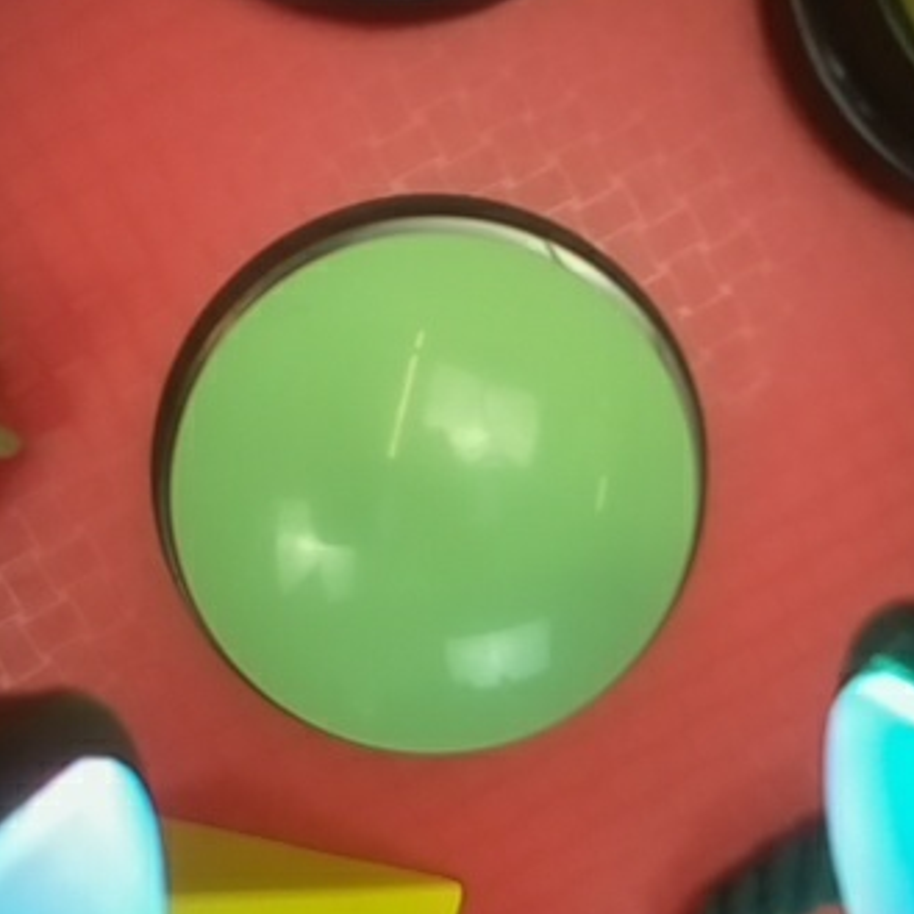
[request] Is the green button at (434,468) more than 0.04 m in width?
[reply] yep
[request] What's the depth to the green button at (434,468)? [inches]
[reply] 4.8 in
